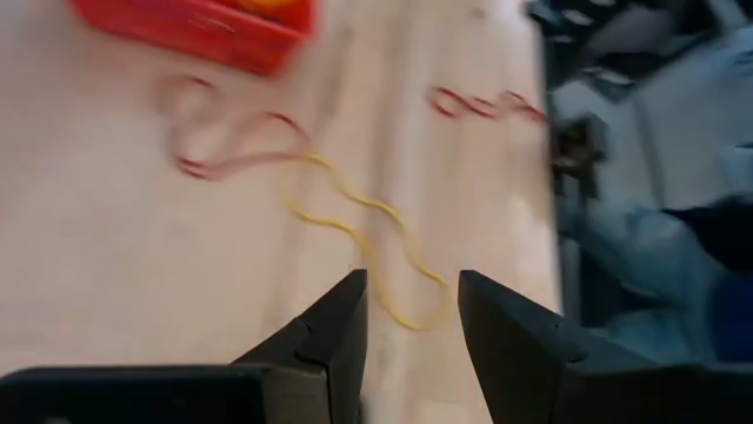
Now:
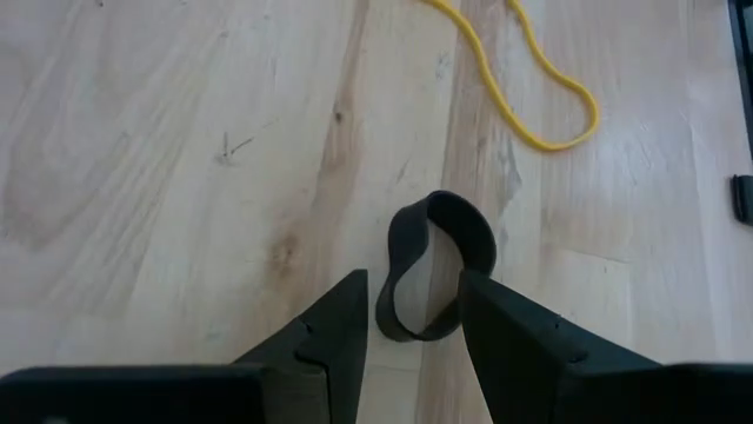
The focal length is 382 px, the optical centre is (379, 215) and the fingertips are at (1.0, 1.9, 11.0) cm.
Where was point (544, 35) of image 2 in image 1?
[418, 243]
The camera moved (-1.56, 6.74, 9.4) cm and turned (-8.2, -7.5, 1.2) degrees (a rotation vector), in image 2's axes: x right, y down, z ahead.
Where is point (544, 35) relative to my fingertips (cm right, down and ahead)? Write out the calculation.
In image 1: (418, 243)
Lens distortion: small
Corrected for the turn = (418, 243) rotated by (8.2, 7.5, -1.2) degrees = (470, 187)
Parallax in y = 187 - 35 = 152 px
Pixels from centre = 187 - 215 = -28 px
Depth = (focal length * move down - pixels from centre * move ahead) / parallax = (382 * 6.74 - (-28) * 9.4) / 152 = (2574.68 - (-263.2)) / 152 = 2837.88 / 152 = 18.7 cm
Right of the camera: about 8.1 cm
Down from the camera: about -8.9 cm
Offset = (right, down, depth) - fingertips = (8.1, -8.9, 18.7) - (1.0, 1.9, 11.0) = (7.1, -10.8, 7.7) cm
Would the fingertips close on that exact spot? no
